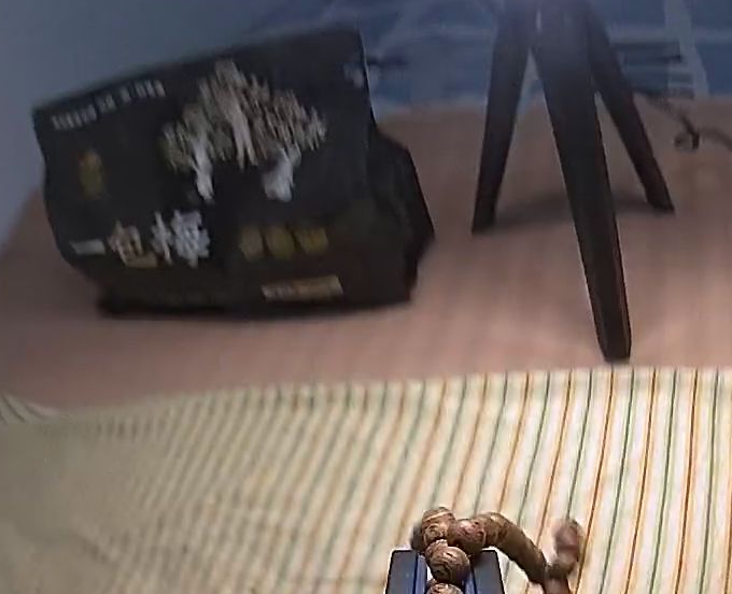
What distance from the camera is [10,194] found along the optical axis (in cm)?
61.6

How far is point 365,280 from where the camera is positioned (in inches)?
14.03

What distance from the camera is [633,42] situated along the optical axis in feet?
1.833

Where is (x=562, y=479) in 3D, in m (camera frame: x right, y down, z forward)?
(0.079, 0.073, 0.253)

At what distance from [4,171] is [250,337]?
16.11 inches

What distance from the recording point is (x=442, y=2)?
0.748 meters

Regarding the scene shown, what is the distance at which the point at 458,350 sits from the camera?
32.8cm

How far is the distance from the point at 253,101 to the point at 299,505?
0.202 metres

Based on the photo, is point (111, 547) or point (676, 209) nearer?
point (111, 547)

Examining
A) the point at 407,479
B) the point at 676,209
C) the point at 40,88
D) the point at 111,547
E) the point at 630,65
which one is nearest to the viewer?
the point at 407,479

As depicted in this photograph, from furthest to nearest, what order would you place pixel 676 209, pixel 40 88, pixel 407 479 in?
pixel 40 88
pixel 676 209
pixel 407 479

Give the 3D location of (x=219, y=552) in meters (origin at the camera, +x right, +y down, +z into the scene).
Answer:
(-0.069, 0.113, 0.280)

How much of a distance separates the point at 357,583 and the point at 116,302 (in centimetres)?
29.4

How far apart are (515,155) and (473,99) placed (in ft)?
0.364

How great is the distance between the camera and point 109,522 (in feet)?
1.031

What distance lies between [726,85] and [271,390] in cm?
42.1

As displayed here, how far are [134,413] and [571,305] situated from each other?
0.249 m

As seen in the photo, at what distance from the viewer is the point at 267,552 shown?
27.2 centimetres

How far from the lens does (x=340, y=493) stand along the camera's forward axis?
11.12 inches

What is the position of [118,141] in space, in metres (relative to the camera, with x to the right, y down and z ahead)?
(-0.148, -0.096, 0.373)

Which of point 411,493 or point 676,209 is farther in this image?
point 676,209

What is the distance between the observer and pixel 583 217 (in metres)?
0.283

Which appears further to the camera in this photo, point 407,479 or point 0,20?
point 0,20
